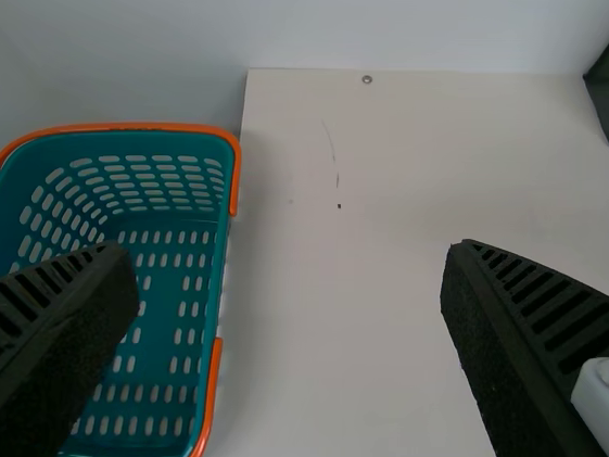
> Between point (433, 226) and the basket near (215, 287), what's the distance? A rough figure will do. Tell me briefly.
The distance from point (433, 226) to the basket near (215, 287) is 25 centimetres.
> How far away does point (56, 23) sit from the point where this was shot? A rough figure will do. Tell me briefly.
Point (56, 23) lies at roughly 54 centimetres from the camera.
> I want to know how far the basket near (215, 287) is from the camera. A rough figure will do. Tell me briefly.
From the viewpoint of this photo, the basket near (215, 287) is 40 centimetres away.
